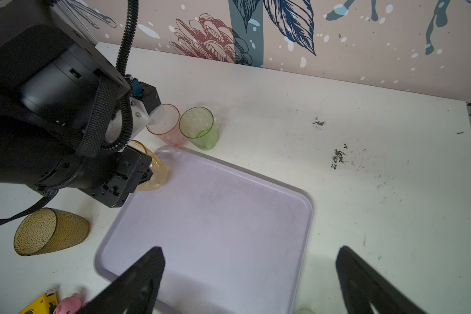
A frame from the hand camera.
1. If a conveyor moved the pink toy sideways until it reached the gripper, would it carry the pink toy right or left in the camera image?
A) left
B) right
B) right
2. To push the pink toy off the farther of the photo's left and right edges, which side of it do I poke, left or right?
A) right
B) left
B) left
